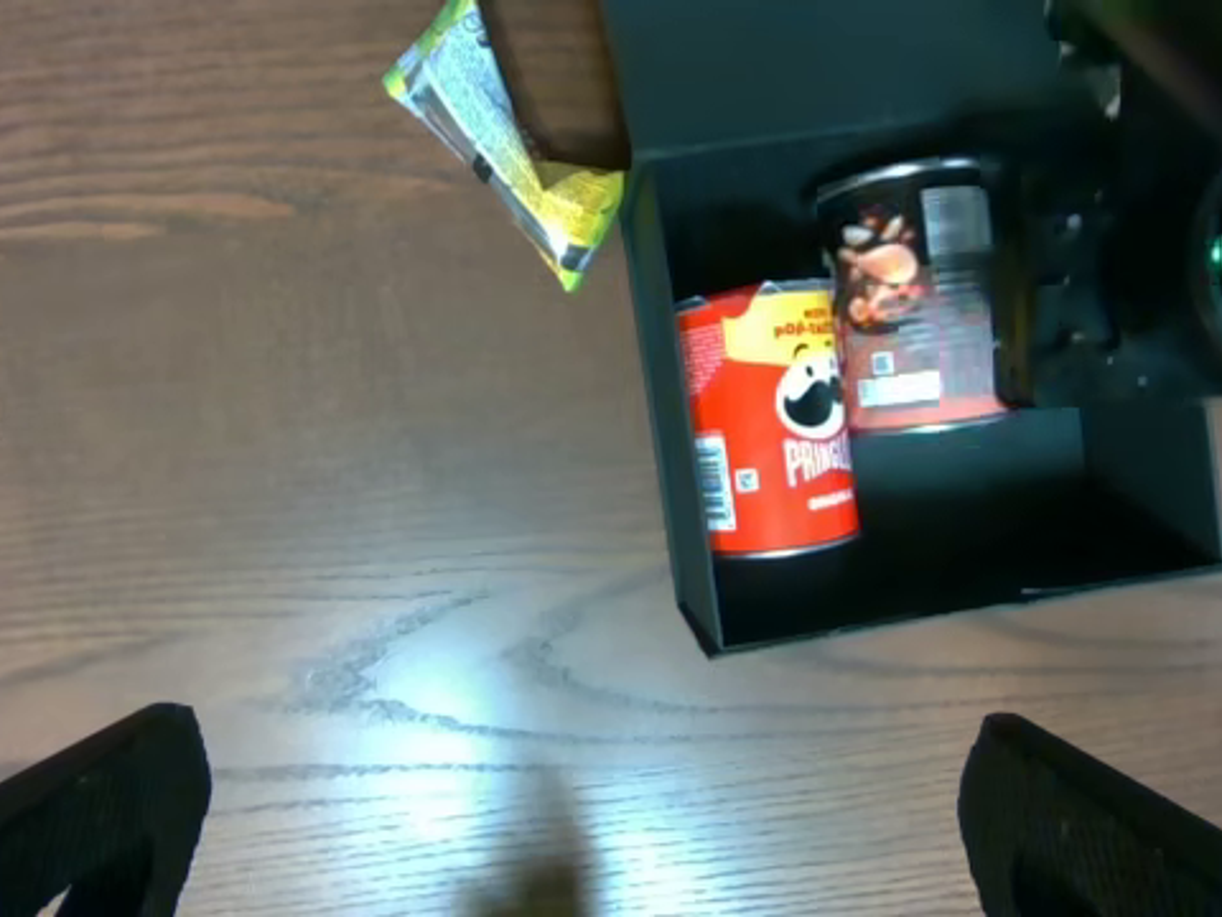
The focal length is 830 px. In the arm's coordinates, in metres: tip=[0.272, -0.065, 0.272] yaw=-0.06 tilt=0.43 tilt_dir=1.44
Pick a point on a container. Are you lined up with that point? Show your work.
Container: pixel (1083, 485)
Spot straight below the gripper: (556, 516)
Gap right in the picture ≈ 0.243 m
Gap up in the picture ≈ 0.018 m
Picture right, in the arm's axes = (cos(yaw), sin(yaw)) = (cos(-0.06), sin(-0.06)) = (0.998, -0.060)
Picture up, in the arm's axes = (-sin(yaw), cos(yaw)) = (0.060, 0.998)
Move = gap right * picture right + gap up * picture up = 0.243 * (0.998, -0.060) + 0.018 * (0.060, 0.998) = (0.244, 0.003) m
Target = tip + move = (0.272, -0.065) + (0.244, 0.003) = (0.516, -0.062) m
Distance to move = sqrt(0.244^2 + 0.003^2) = 0.244 m
Lined up (within 0.02 m)? 0.244 >= 0.02, so no
